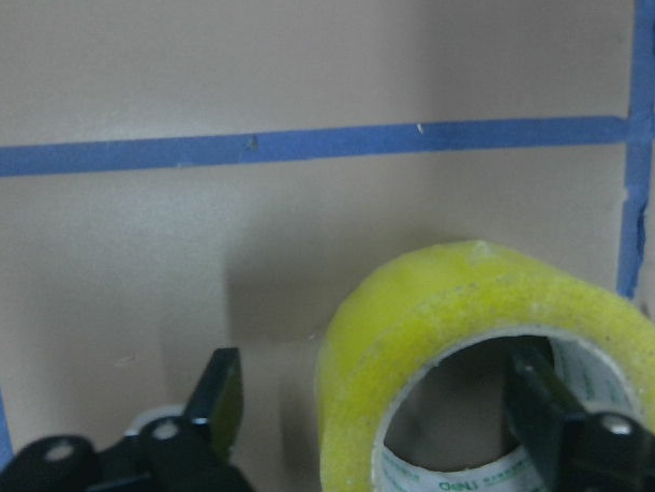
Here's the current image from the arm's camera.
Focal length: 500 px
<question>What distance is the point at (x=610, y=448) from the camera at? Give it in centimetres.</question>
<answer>9.5cm.</answer>
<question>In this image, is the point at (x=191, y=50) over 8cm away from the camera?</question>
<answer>Yes.</answer>
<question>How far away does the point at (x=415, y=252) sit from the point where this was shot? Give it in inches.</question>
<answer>7.0in.</answer>
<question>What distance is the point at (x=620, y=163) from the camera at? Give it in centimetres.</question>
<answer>17.6cm.</answer>
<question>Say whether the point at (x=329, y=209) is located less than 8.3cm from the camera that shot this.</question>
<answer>No.</answer>
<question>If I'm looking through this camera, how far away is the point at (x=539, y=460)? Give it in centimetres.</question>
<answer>12.0cm.</answer>
